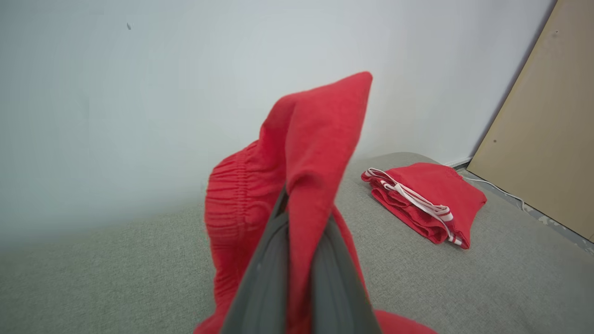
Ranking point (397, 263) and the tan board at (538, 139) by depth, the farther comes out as the tan board at (538, 139).
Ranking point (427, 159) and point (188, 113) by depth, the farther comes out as point (427, 159).
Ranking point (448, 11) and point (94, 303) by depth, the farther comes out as point (448, 11).
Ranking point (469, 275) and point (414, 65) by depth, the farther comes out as point (414, 65).
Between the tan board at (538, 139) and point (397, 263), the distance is 1.16 m.
